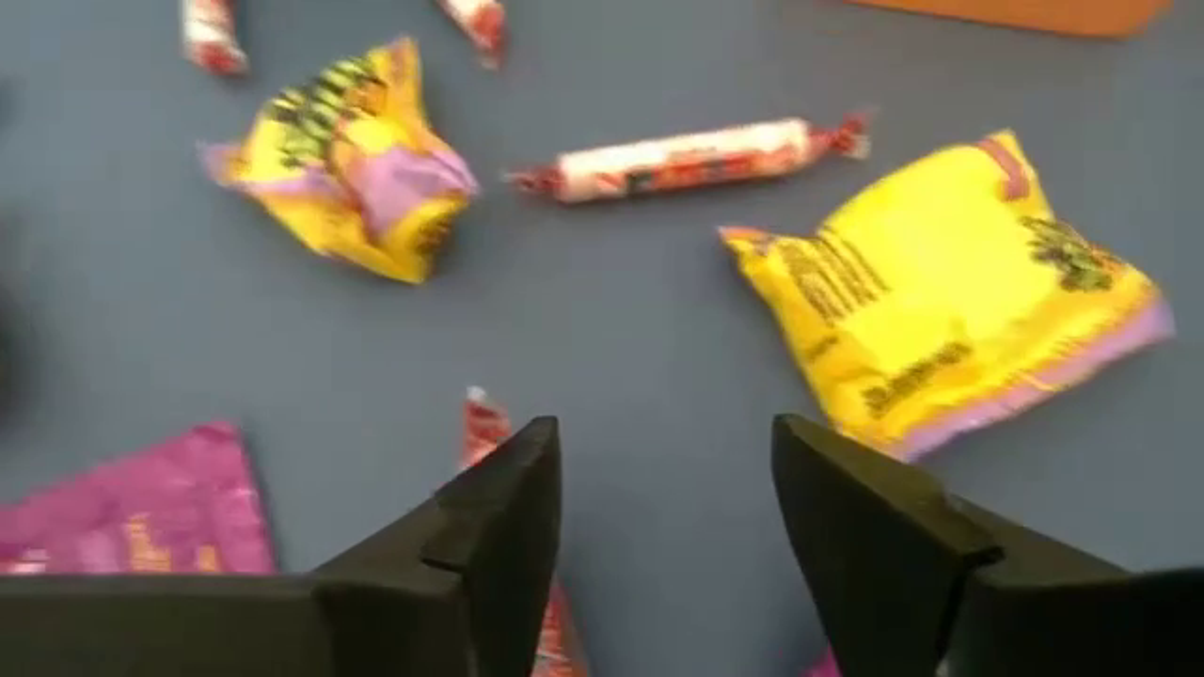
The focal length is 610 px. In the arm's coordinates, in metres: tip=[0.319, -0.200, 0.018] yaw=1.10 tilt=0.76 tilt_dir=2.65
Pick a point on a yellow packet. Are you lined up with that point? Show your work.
Yellow packet: pixel (950, 292)
Spot straight below the gripper: (652, 477)
Gap right in the picture ≈ 0.061 m
Gap up in the picture ≈ 0.034 m
Picture right, in the arm's axes = (cos(yaw), sin(yaw)) = (cos(1.10), sin(1.10)) = (0.454, 0.891)
Picture up, in the arm's axes = (-sin(yaw), cos(yaw)) = (-0.891, 0.454)
Move = gap right × picture right + gap up × picture up = 0.061 × (0.454, 0.891) + 0.034 × (-0.891, 0.454) = (-0.003, 0.070) m
Target = tip + move = (0.319, -0.200) + (-0.003, 0.070) = (0.316, -0.130) m
Distance to move = √((-0.003)² + 0.070²) = 0.070 m
Lined up (within 0.02 m)? 0.070 ≥ 0.02, so no
